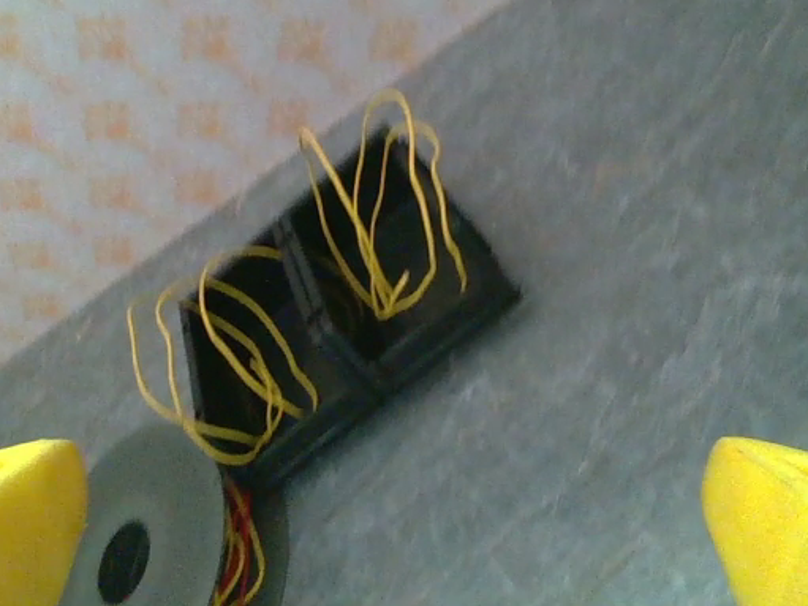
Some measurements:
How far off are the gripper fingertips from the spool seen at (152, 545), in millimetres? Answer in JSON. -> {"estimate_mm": 415}
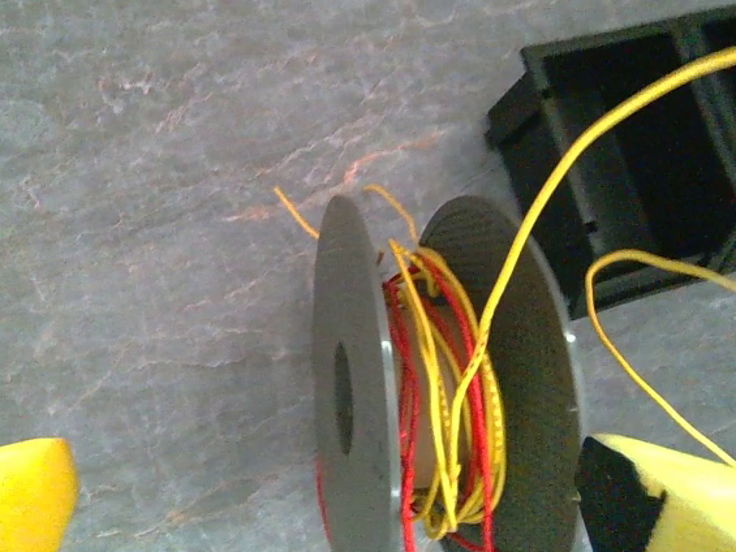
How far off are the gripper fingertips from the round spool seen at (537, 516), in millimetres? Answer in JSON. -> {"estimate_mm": 137}
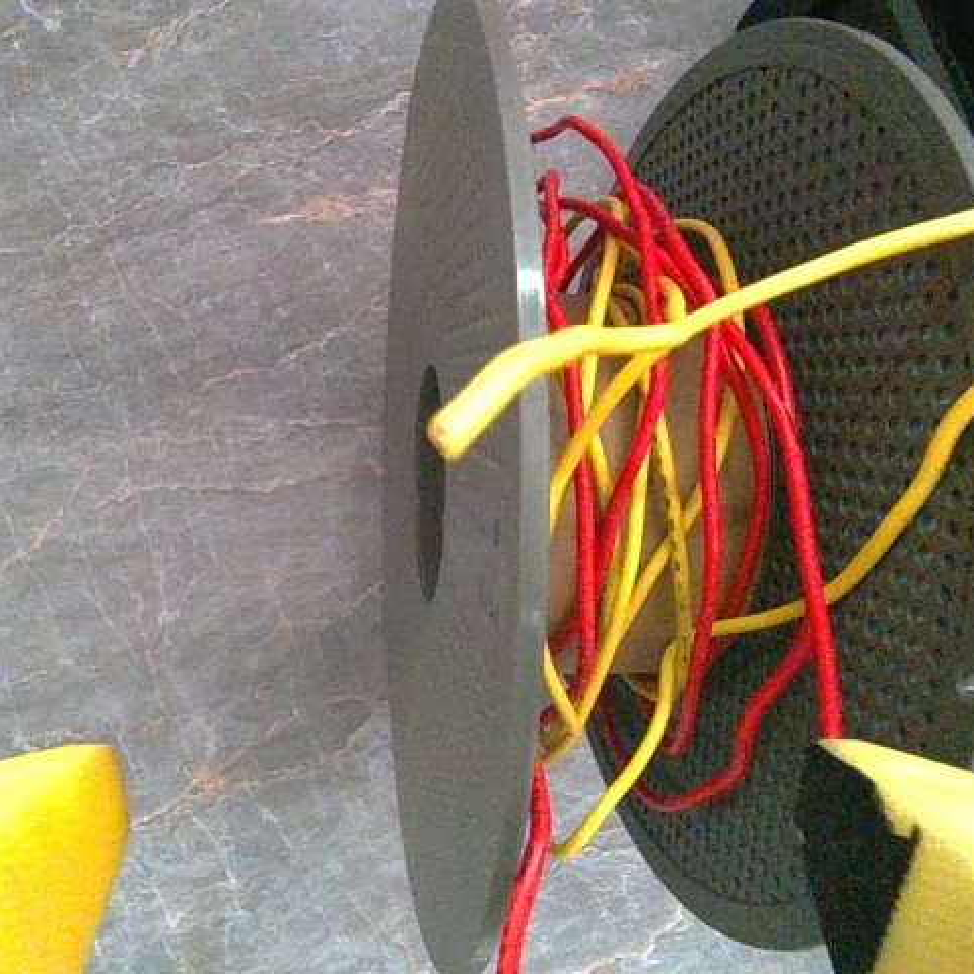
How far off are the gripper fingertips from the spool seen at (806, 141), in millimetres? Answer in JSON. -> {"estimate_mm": 126}
